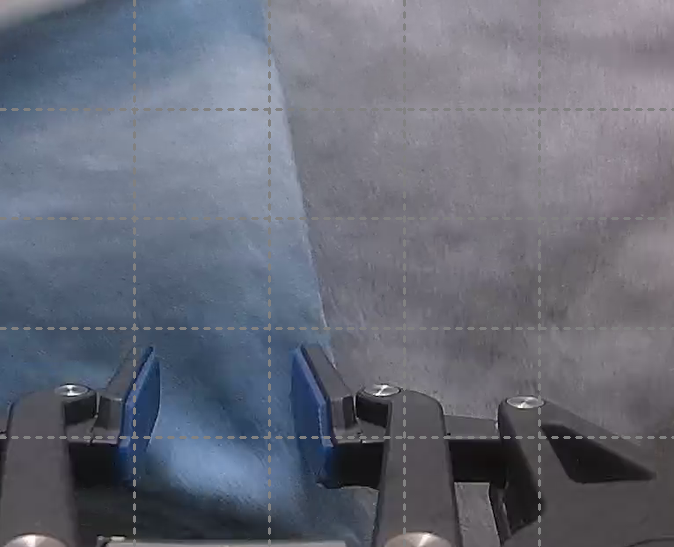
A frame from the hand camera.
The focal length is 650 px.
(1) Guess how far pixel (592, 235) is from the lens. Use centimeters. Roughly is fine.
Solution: 21 cm.
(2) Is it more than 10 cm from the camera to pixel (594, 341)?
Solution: Yes.
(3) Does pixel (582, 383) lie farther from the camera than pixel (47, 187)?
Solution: No.
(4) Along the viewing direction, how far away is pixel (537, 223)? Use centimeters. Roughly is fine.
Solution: 22 cm.
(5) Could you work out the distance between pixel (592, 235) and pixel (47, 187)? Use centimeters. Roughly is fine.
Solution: 19 cm.
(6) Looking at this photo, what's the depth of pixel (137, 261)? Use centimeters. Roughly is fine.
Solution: 20 cm.
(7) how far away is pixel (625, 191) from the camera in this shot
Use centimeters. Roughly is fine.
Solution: 21 cm.
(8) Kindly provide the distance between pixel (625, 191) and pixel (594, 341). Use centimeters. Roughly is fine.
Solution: 6 cm.
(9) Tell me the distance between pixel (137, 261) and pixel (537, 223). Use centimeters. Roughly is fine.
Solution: 13 cm.
